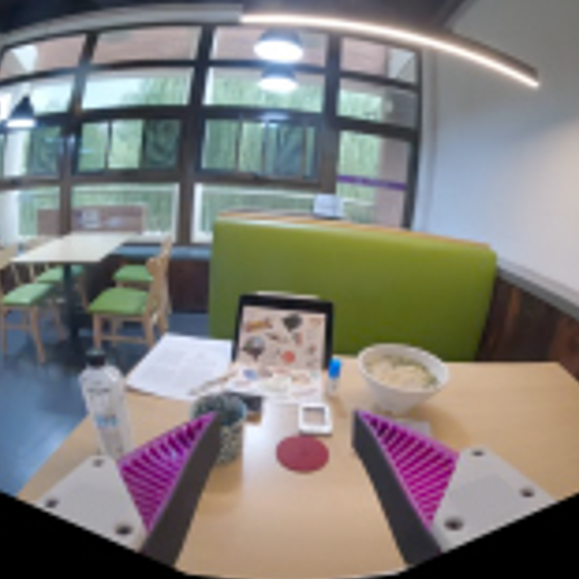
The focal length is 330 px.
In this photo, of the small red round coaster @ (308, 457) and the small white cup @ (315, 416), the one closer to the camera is the small red round coaster.
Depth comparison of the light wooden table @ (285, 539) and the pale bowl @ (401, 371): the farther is the pale bowl.
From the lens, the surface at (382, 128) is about 2.8 meters away.
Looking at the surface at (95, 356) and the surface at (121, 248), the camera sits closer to the surface at (95, 356).
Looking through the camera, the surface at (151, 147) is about 2.7 meters away.
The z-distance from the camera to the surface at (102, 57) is 2.2 meters.
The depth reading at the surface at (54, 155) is 2.4 meters.
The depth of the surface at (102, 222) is 2.8 meters.
